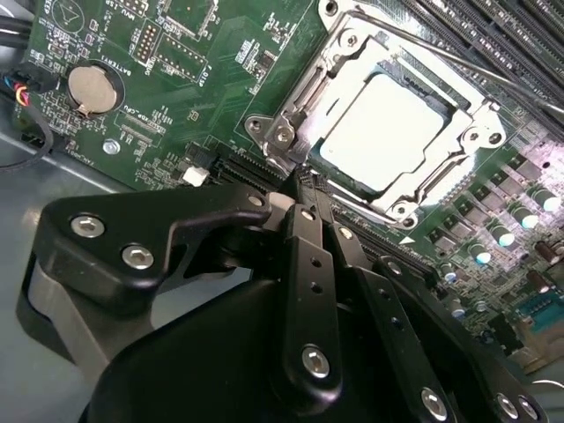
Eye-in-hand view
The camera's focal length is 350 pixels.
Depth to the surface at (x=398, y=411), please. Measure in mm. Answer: approximately 63 millimetres
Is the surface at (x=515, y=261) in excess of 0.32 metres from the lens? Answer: no
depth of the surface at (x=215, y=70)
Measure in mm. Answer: approximately 146 millimetres
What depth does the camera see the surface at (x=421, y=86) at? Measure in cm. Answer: approximately 14.3 centimetres
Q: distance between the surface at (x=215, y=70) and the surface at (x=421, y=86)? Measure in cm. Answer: approximately 8.6 centimetres
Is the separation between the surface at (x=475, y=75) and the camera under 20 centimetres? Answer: yes
